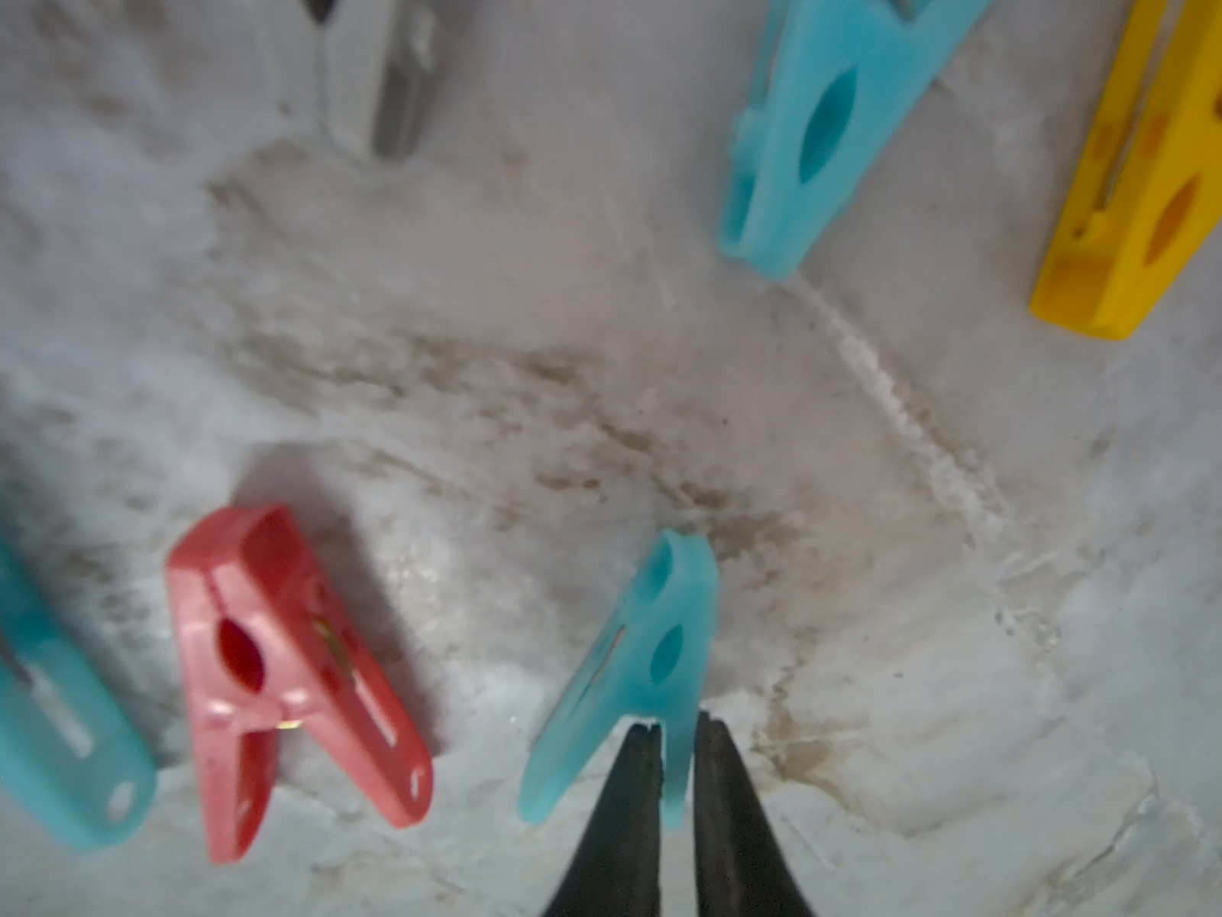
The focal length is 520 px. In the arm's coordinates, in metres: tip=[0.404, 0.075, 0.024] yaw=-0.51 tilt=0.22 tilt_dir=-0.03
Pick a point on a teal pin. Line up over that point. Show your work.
Teal pin: at (655, 634)
Going straight down, the gripper lands at: (675, 710)
Error right in the image ≈ -0.006 m
Error up in the image ≈ 0.027 m
Image right, in the arm's axes = (cos(yaw), sin(yaw)) = (cos(-0.51), sin(-0.51)) = (0.873, -0.488)
Image up, in the arm's axes = (-sin(yaw), cos(yaw)) = (0.488, 0.873)
Move = error right · image right + error up · image up = -0.006 · (0.873, -0.488) + 0.027 · (0.488, 0.873) = (0.008, 0.026) m
Goal = tip + move = (0.404, 0.075) + (0.008, 0.026) = (0.412, 0.101) m
Length of the move = √(0.008² + 0.026²) = 0.027 m
Lined up already (within 0.02 m)? 0.027 ≥ 0.02, so no
